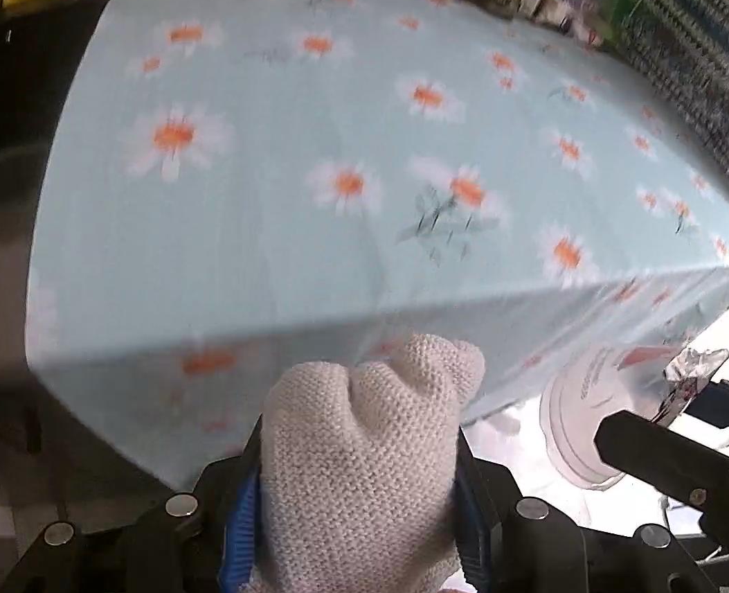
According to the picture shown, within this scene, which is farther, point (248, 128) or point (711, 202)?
point (711, 202)

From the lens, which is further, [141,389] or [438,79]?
[438,79]

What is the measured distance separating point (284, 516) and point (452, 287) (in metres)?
0.153

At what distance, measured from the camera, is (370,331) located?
0.682 feet

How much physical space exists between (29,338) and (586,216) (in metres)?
0.345

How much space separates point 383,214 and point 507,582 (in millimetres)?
189

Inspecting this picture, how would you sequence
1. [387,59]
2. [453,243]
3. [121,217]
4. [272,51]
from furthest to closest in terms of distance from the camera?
[387,59]
[272,51]
[453,243]
[121,217]

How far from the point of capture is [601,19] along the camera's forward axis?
1.768ft

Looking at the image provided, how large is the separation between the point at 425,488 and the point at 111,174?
0.678ft

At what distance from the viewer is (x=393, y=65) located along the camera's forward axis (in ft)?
1.024

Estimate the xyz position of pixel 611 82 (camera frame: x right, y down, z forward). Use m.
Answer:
(0.365, -0.322, 0.500)

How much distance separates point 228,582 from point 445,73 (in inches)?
14.79

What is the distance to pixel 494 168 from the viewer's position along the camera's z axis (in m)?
0.274

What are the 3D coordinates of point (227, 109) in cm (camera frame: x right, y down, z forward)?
(-8.3, -11.4, 23.4)

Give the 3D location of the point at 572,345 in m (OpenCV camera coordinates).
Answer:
(0.212, 0.047, 0.396)

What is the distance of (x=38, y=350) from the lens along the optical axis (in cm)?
13.8

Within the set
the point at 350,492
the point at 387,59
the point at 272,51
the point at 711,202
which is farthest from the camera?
the point at 711,202

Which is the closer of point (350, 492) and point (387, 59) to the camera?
point (350, 492)

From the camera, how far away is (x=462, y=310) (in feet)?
0.724

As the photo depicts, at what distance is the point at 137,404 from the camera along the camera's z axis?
203 mm

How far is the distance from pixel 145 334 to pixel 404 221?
0.140 metres

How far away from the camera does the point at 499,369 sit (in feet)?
1.250

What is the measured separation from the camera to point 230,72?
25.5 centimetres
